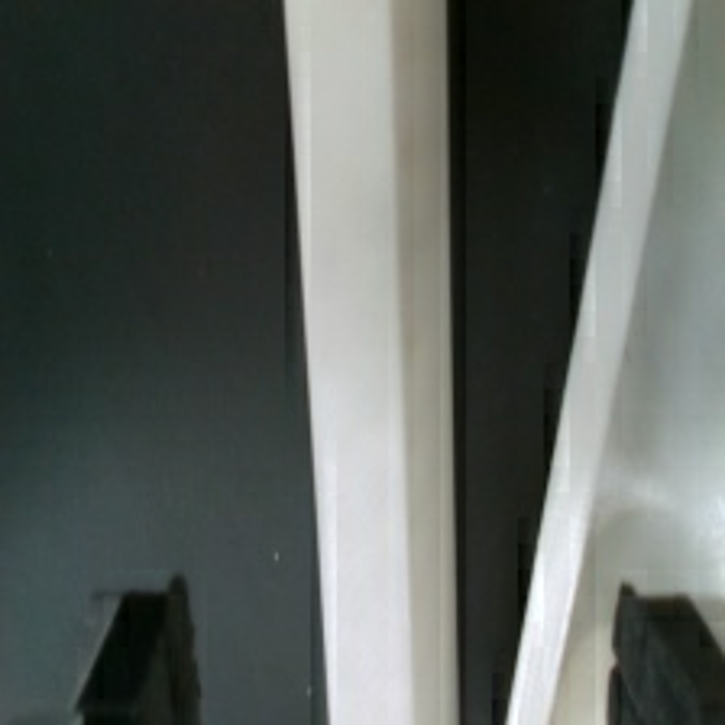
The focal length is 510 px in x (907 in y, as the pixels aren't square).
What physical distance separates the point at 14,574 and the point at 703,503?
0.845 feet

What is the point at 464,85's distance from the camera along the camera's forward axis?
0.11m

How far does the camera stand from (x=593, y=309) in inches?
3.84

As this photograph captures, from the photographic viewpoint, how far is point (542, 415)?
0.11m

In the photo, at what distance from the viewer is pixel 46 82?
165 millimetres

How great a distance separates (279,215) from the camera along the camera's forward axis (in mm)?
131

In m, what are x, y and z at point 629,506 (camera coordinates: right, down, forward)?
(0.052, 0.017, 0.101)

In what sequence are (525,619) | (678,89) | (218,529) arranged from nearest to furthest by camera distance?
1. (678,89)
2. (525,619)
3. (218,529)

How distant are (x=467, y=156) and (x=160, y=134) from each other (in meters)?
0.09

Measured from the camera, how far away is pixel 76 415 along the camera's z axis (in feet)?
0.61

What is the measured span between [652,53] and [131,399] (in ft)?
0.52

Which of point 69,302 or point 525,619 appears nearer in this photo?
point 525,619

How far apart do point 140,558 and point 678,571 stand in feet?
0.54

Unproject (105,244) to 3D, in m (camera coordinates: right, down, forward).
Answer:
(-0.084, -0.020, 0.165)

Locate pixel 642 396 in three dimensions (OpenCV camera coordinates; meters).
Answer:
(0.052, 0.004, 0.097)

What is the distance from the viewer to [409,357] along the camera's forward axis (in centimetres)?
9.0

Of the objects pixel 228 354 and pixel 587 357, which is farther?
pixel 228 354

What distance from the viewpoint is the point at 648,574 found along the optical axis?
10.2 centimetres

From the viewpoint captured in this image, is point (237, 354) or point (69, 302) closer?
point (237, 354)

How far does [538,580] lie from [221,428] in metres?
0.09

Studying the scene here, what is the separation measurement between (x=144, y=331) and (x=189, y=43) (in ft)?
0.18

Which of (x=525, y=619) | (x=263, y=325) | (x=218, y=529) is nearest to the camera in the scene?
(x=525, y=619)

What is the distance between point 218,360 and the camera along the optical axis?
0.494 ft
